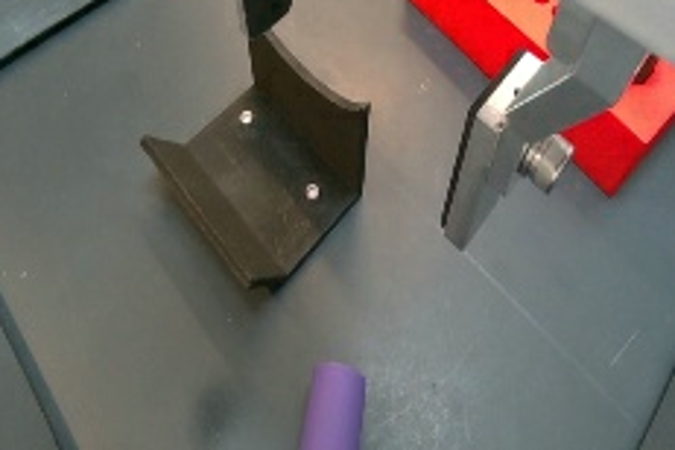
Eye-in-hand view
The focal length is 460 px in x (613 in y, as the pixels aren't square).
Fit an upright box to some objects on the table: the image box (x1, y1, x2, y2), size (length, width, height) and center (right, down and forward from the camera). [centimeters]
1. black plastic holder: [143, 35, 371, 286]; [11.8, 10.7, 6.0]; [-5.9, -4.1, 31.8] cm

